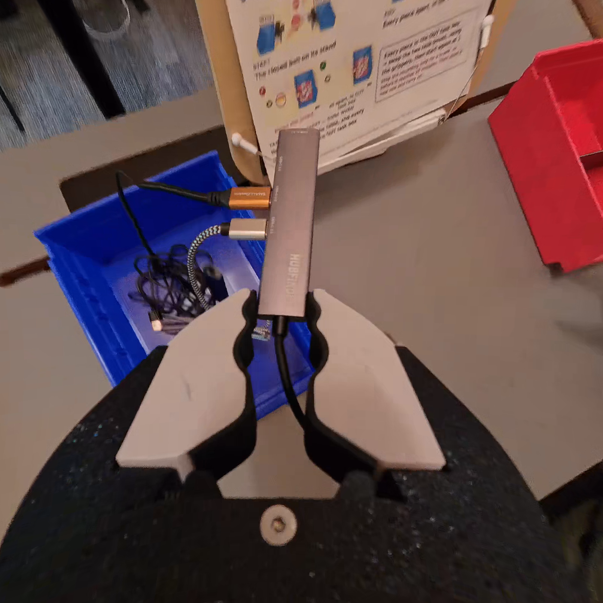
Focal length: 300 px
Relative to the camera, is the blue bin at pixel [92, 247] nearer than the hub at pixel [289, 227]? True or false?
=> False.
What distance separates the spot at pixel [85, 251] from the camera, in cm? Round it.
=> The depth is 36 centimeters.
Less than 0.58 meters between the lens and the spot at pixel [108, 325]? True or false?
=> True.
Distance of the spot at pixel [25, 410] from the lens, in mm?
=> It's 348 millimeters away.
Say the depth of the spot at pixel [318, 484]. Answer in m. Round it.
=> It's 0.40 meters away.
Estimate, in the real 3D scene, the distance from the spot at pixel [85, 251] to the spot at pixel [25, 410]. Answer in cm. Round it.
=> Roughly 21 centimeters in a straight line.
